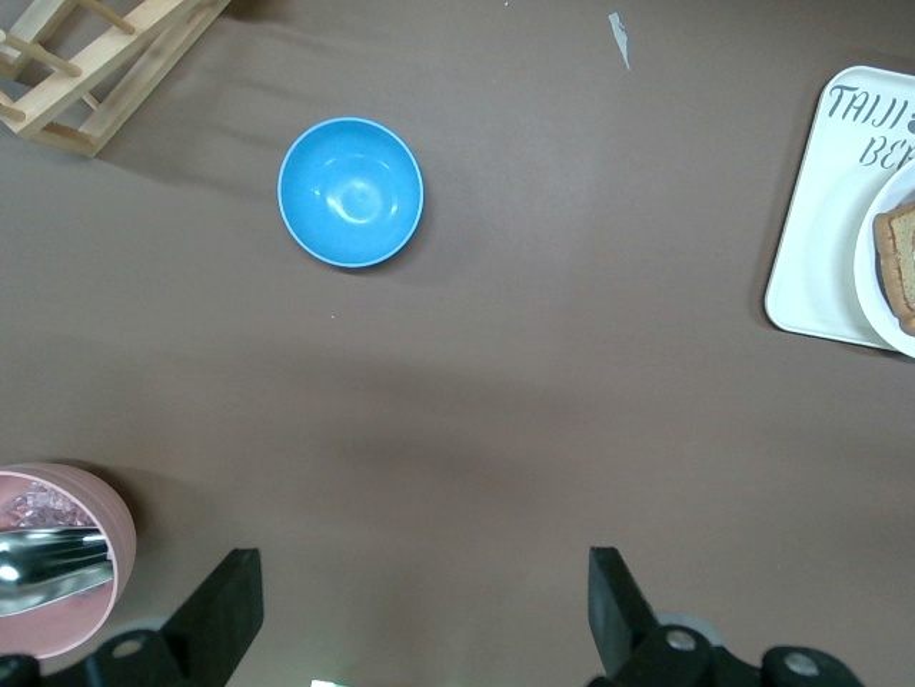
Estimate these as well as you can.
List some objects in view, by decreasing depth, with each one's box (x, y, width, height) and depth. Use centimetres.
- white plate: [854, 163, 61, 195], 56.4 cm
- pink cup: [0, 462, 136, 196], 56.4 cm
- metal scoop: [0, 528, 113, 89], 55.4 cm
- white tray: [765, 66, 150, 283], 55.0 cm
- blue bowl: [277, 117, 146, 151], 54.2 cm
- wooden dish rack: [0, 0, 230, 157], 52.4 cm

